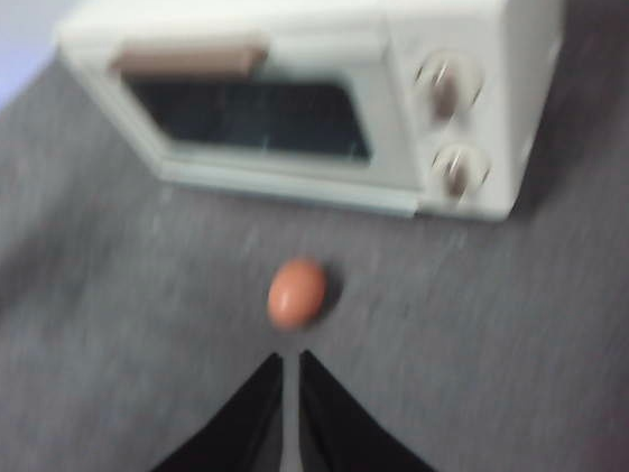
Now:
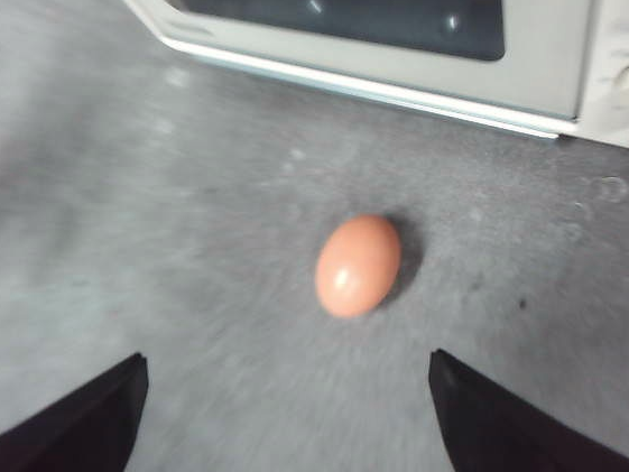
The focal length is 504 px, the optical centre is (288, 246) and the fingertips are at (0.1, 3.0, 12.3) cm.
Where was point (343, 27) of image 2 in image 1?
[283, 151]
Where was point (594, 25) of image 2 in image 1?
[410, 133]
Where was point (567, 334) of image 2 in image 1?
[434, 326]
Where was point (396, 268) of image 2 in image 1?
[322, 295]
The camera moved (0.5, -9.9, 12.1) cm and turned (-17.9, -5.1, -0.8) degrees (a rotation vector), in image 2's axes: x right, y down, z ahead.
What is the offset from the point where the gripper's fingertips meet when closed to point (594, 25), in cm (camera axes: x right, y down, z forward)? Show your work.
In image 1: (410, 133)
Lens distortion: small
With the camera's turn undone = (410, 133) rotated by (17.9, 5.1, 0.8) degrees = (482, -55)
Disparity in x = 482 − 594 = -112 px
Pixels from centre = 482 − 288 = 194 px
Depth = (focal length × move right − pixels from centre × move ahead) ÷ disparity = (504 × 0.5 − 194 × 12.1) ÷ (-112) = (252 − 2347.4) ÷ (-112) = -2095.4 ÷ (-112) = 18.7 cm
Right of the camera = (x − centre x) × depth ÷ focal length = (594 − 288) × 18.7 ÷ 504 = 11.4 cm
Down from the camera = (y − centre y) × depth ÷ focal length = (25 − 246) × 18.7 ÷ 504 = -8.2 cm
Offset = (right, down, depth) − fingertips = (11.4, -8.2, 18.7) − (0.1, 3.0, 12.3) = (11.3, -11.2, 6.4) cm
Between the fingers? no
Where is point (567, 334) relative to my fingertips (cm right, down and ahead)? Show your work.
In image 1: (434, 326)
Lens distortion: small
With the camera's turn undone = (434, 326) rotated by (17.9, 5.1, 0.8) degrees = (484, 170)
Disparity in y = 170 − 334 = -164 px
Pixels from centre = 170 − 246 = -76 px
Depth = (focal length × move down − pixels from centre × move ahead) ÷ disparity = (504 × (-9.9) − (-76) × 12.1) ÷ (-164) = (-4989.6 − (-919.6)) ÷ (-164) = -4070 ÷ (-164) = 24.8 cm
Right of the camera = (x − centre x) × depth ÷ focal length = (567 − 288) × 24.8 ÷ 504 = 13.7 cm
Down from the camera = (y − centre y) × depth ÷ focal length = (334 − 246) × 24.8 ÷ 504 = 4.3 cm
Offset = (right, down, depth) − fingertips = (13.7, 4.3, 24.8) − (0.1, 3.0, 12.3) = (13.6, 1.3, 12.5) cm
Between the fingers? no
